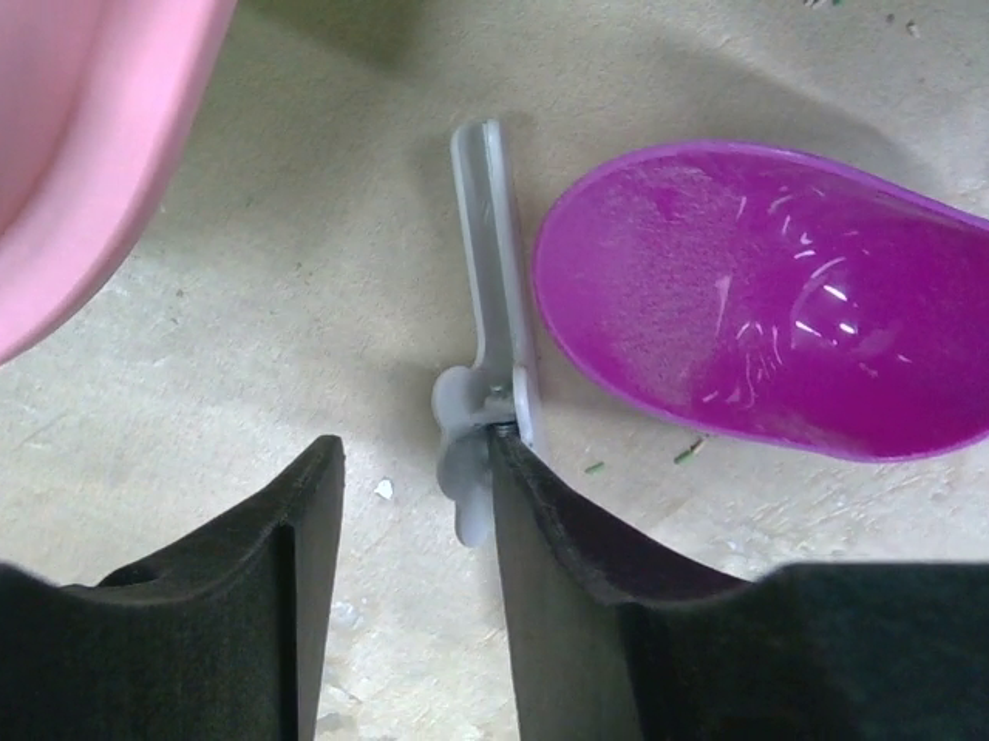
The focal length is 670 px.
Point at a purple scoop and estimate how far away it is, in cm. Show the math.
Pixel: (801, 309)
Endpoints: (781, 444), (837, 162)
Apparent size = sqrt((837 - 781)**2 + (444 - 162)**2) = 288 px
Physical size ~ 6.5 cm
Distance = focal length * physical size / apparent size = 670 * 6.5 / 288 = 15.1 cm
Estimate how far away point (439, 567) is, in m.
0.204
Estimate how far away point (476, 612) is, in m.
0.210
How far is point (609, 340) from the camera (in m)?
0.164
